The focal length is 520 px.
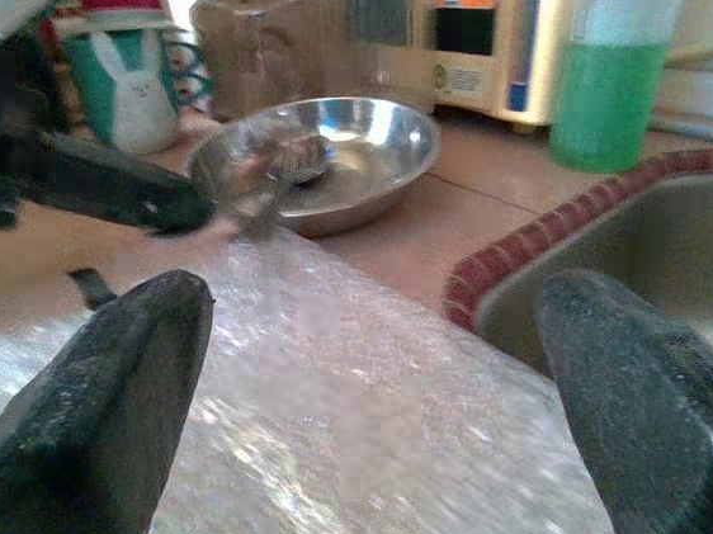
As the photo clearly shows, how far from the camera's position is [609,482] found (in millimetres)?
78

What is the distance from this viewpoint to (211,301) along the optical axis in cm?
10.1

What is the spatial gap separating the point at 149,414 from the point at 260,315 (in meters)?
0.136

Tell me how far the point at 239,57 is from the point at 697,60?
397 mm

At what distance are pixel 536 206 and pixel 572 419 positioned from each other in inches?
10.20

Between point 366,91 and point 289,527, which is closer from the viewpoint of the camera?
point 289,527

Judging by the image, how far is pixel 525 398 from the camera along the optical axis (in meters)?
0.156

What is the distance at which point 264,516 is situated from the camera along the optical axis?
0.425 ft

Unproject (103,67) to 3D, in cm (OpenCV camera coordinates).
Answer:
(-20.0, -15.7, 39.4)

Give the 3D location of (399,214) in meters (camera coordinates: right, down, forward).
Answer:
(0.026, -0.032, 0.318)

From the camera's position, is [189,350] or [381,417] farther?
[381,417]

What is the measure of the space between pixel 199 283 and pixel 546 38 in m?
0.355

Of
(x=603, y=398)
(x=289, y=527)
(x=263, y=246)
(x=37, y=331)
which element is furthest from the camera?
(x=263, y=246)

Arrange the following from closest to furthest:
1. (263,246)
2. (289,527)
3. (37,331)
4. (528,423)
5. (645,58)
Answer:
(289,527), (528,423), (37,331), (263,246), (645,58)

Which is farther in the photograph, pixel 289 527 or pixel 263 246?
pixel 263 246

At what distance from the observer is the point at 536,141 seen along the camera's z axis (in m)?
0.421

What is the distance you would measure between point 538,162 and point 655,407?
34.5cm

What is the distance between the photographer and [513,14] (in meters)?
0.374

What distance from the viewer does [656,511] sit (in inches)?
2.66

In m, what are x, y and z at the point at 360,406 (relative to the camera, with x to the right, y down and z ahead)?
(0.001, 0.043, 0.159)

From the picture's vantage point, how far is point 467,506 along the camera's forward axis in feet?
0.418

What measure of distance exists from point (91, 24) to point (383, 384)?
1.212 ft

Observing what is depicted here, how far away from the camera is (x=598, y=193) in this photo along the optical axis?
13.51 inches
